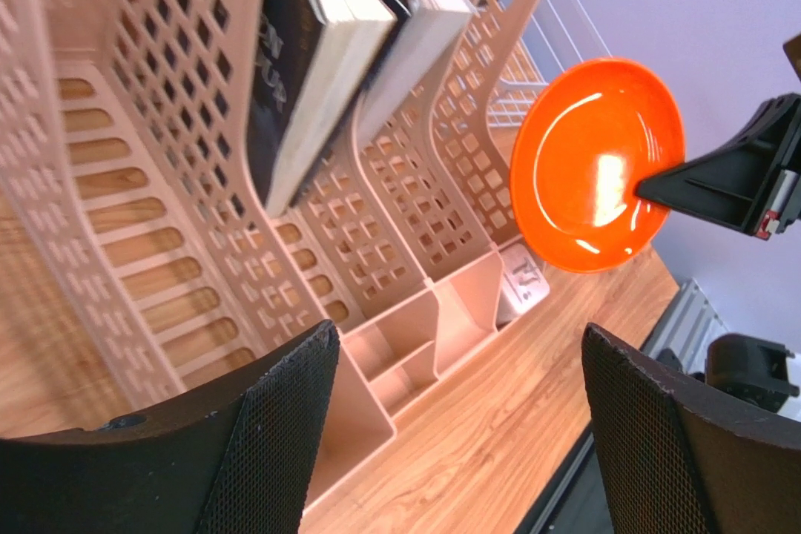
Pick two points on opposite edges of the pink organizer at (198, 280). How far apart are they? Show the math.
Physical size ≈ 28.9 cm
Edges: (41, 251), (499, 251)
Apparent size = 499 - 41 = 458 px
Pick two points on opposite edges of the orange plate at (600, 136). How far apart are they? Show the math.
Physical size ≈ 14.9 cm
Edges: (566, 269), (625, 60)
Apparent size = √((625 - 566)² + (269 - 60)²) = 217 px
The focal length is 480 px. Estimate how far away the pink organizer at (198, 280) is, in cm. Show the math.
Depth = focal length × physical size / apparent size = 480 × 28.9 / 458 = 30.3 cm
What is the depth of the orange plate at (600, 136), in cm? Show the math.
Depth = focal length × physical size / apparent size = 480 × 14.9 / 217 = 33.0 cm
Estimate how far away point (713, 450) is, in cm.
7.1
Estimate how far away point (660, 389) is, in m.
0.091
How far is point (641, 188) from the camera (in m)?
0.363
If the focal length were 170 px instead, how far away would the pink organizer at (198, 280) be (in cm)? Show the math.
Depth = focal length × physical size / apparent size = 170 × 28.9 / 458 = 10.7 cm
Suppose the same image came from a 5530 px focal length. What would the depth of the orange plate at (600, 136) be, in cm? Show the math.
Depth = focal length × physical size / apparent size = 5530 × 14.9 / 217 = 379.7 cm
